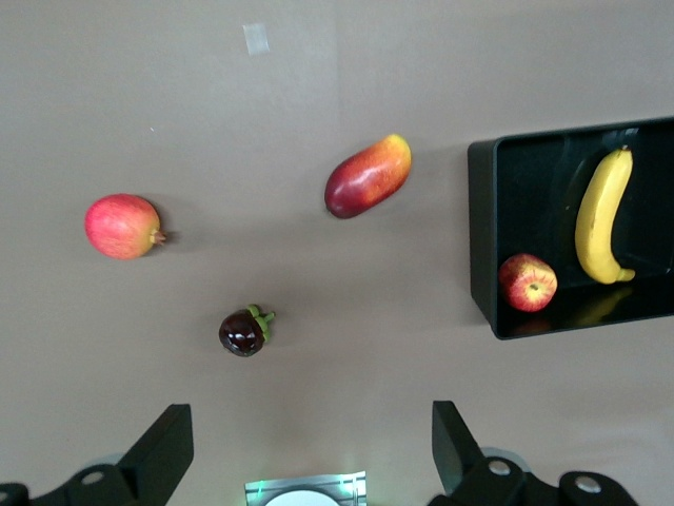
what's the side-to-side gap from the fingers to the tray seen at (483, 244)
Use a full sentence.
Relative to the jaws, the side-to-side position of the tray seen at (483, 244) is 18.5 centimeters to the right.
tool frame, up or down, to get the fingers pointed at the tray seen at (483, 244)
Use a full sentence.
For pointing at the tray seen at (483, 244), the required vertical shift in the end effector's frame is up.
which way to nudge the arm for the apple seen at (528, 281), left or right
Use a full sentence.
In the photo, the apple seen at (528, 281) is found to the right of the gripper.
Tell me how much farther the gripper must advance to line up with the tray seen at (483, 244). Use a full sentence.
To be level with the tray seen at (483, 244), the gripper must still advance 33.8 centimeters.
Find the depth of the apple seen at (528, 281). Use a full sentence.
The estimated depth of the apple seen at (528, 281) from the camera is 51.3 centimeters.
